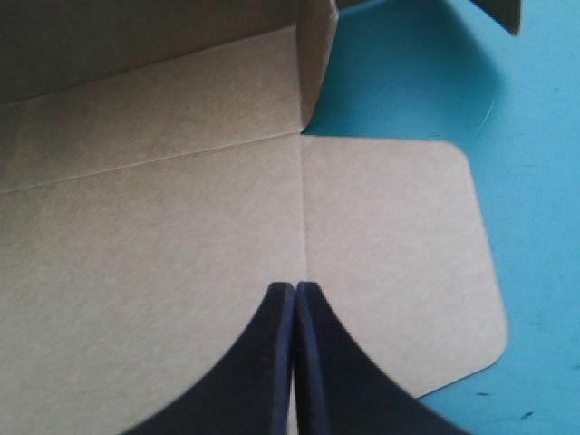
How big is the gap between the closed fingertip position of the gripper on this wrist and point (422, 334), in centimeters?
13.0

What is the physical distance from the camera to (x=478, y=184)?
0.834 ft

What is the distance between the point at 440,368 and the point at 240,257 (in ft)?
0.413

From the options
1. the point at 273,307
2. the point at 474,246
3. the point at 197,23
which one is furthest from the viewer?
the point at 197,23

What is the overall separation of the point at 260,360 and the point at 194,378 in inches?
7.38

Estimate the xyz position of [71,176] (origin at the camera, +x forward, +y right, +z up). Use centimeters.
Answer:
(34.0, -16.4, 1.5)

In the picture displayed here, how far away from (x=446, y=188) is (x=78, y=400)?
0.803 ft

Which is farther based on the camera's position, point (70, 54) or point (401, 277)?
point (70, 54)

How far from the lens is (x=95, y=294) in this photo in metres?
0.290

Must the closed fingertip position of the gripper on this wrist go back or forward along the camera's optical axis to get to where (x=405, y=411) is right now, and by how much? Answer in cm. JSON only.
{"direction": "back", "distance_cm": 5.7}

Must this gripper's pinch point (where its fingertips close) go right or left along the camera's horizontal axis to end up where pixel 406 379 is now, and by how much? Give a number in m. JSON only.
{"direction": "right", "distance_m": 0.056}

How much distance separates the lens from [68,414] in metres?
0.258

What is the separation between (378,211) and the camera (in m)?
0.264

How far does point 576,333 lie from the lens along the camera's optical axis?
0.210m

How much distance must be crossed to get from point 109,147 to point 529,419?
31.4cm

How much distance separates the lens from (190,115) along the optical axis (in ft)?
1.101

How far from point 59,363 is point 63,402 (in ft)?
0.078

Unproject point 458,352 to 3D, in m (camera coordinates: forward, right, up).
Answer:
(0.220, 0.082, -0.076)

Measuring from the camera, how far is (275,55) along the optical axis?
13.40 inches

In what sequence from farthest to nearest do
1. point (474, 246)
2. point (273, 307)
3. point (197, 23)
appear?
point (197, 23), point (474, 246), point (273, 307)

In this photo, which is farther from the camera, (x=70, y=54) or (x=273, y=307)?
(x=70, y=54)

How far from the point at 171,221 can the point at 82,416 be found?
12.2cm

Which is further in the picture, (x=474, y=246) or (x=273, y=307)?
(x=474, y=246)

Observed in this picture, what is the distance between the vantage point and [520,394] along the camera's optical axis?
205mm

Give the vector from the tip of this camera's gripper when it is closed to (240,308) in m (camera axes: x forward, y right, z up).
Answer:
(0.137, -0.029, -0.033)

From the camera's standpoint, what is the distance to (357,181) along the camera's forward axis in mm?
276

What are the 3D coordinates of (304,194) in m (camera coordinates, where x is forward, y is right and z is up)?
(0.281, 0.010, 0.001)
